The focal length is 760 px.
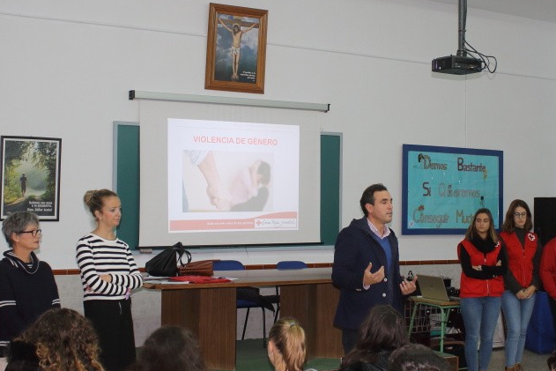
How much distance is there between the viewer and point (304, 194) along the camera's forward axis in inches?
283

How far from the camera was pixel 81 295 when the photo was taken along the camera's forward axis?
6.27m

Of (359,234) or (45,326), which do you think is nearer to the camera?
(45,326)

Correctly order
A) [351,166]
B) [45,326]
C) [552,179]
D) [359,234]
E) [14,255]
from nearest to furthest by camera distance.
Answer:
[45,326]
[14,255]
[359,234]
[351,166]
[552,179]

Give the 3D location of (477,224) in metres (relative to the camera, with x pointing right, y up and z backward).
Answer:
(1.64, -0.32, -6.29)

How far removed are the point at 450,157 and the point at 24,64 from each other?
438 cm

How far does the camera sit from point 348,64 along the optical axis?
746 cm

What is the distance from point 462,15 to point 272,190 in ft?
8.65

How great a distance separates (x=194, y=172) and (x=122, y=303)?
250 cm

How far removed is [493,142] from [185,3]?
3795 mm

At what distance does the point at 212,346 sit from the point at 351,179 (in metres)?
2.65

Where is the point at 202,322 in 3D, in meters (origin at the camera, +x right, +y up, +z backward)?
(-0.53, -0.95, -5.37)

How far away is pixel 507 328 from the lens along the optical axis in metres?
6.55

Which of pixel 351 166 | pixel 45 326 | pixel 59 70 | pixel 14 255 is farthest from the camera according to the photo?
pixel 351 166

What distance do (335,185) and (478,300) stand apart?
179 cm

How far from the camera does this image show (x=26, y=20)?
6.07 metres

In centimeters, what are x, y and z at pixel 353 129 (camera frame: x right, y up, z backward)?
(75, 55, -750)

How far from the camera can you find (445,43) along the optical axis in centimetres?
800

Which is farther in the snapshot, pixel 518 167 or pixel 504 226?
pixel 518 167

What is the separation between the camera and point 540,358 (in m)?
7.64

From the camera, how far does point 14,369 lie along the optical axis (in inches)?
103

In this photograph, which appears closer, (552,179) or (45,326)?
(45,326)

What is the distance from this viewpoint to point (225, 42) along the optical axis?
6.74 metres
